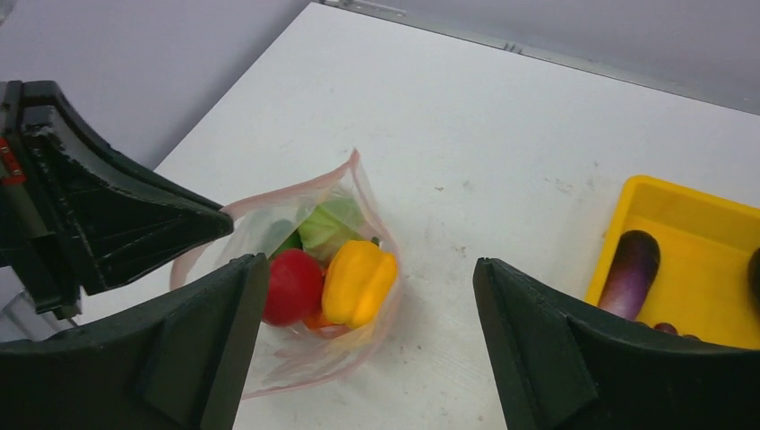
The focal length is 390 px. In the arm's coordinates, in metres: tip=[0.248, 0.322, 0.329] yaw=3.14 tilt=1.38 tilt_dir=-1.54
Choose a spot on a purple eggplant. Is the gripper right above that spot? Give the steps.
Purple eggplant: at (634, 266)
Spot straight below the gripper: (432, 371)
Offset right in the picture ≈ 0.215 m
Offset up in the picture ≈ 0.086 m
Picture right, in the arm's axes = (cos(yaw), sin(yaw)) = (cos(3.14), sin(3.14)) = (-1.000, 0.002)
Picture up, in the arm's axes = (-sin(yaw), cos(yaw)) = (-0.002, -1.000)
Move = offset right · picture right + offset up · picture up = 0.215 · (-1.000, 0.002) + 0.086 · (-0.002, -1.000) = (-0.215, -0.086) m
New position = tip + move = (0.248, 0.322) + (-0.215, -0.086) = (0.033, 0.236) m
Length of the move = √((-0.215)² + (-0.086)²) = 0.232 m
Lined up (within 0.02 m)? 0.232 ≥ 0.02, so no
